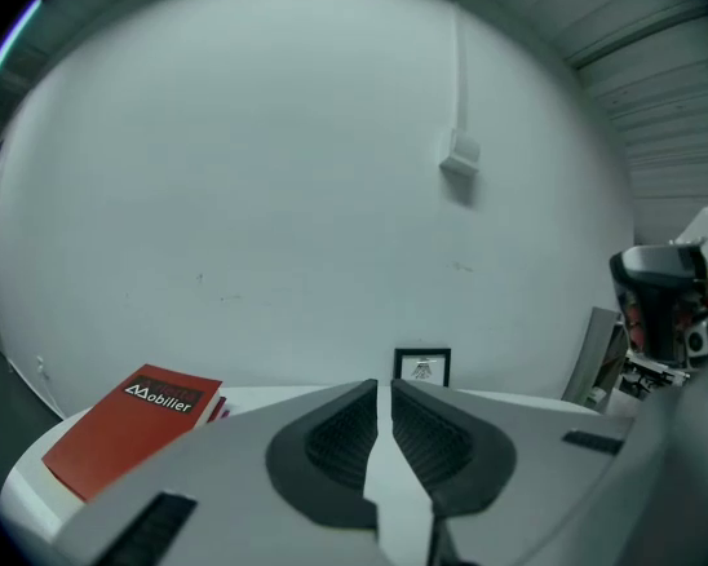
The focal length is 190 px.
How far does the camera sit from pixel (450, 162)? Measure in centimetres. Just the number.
36.2
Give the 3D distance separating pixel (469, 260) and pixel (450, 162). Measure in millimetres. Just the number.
237
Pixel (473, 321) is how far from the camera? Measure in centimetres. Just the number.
45.6
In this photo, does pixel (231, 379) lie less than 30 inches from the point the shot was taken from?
yes
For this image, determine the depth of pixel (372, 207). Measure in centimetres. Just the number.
38.8
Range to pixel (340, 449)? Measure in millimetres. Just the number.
72
